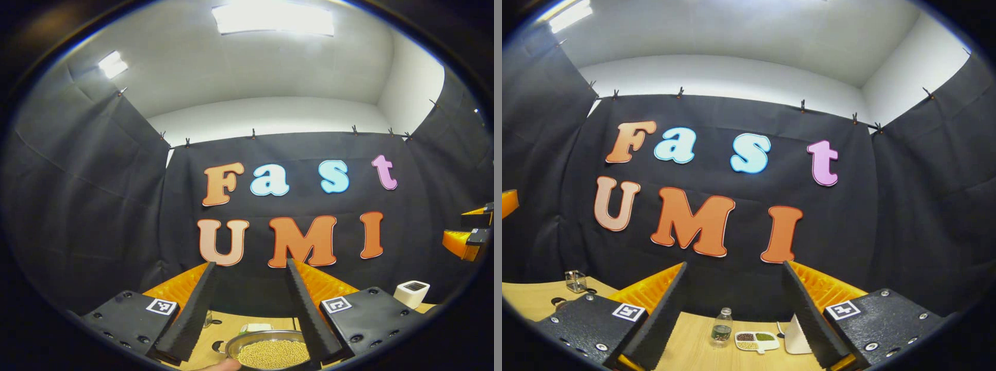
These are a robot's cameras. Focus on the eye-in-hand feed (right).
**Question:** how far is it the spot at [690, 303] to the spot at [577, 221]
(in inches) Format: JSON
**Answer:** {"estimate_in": 29.5}

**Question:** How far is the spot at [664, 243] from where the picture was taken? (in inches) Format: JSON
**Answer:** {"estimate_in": 29.1}

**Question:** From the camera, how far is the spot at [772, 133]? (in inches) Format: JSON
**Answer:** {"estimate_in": 36.1}

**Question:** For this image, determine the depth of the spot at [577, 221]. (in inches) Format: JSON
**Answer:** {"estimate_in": 28.0}

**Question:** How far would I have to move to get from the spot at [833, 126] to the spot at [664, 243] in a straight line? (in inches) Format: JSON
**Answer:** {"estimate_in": 41.8}

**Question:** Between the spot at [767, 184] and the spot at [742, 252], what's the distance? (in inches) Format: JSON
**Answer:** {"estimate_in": 13.4}

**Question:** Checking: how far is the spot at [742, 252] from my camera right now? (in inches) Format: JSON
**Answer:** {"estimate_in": 29.8}

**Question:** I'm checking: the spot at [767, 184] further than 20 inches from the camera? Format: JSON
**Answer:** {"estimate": true}

